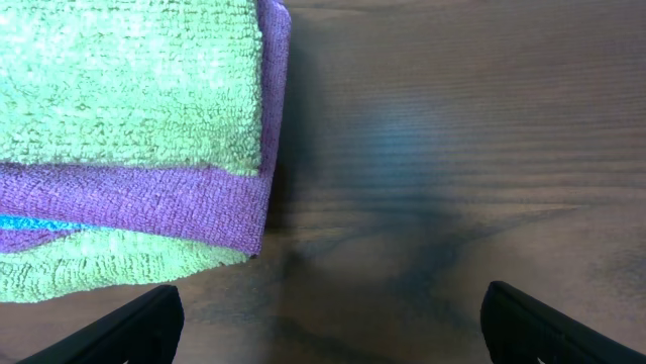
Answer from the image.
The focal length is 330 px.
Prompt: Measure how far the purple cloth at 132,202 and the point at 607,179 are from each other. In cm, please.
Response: 24.1

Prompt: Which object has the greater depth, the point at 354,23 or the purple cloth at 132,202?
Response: point at 354,23

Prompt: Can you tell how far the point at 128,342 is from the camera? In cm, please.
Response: 7.7

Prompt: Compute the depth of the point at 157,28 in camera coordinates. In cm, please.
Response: 10.9

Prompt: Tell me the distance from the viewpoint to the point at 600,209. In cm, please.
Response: 17.7

